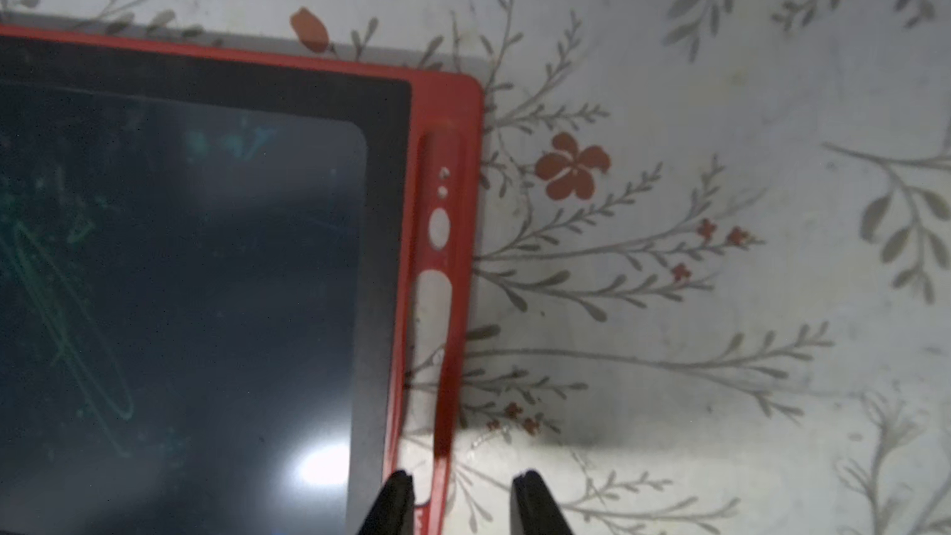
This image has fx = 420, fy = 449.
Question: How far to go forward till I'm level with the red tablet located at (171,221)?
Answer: 3 cm

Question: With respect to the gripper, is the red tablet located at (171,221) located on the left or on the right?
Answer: left

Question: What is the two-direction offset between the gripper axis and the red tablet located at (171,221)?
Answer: left 7 cm, up 5 cm

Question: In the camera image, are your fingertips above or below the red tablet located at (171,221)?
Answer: below

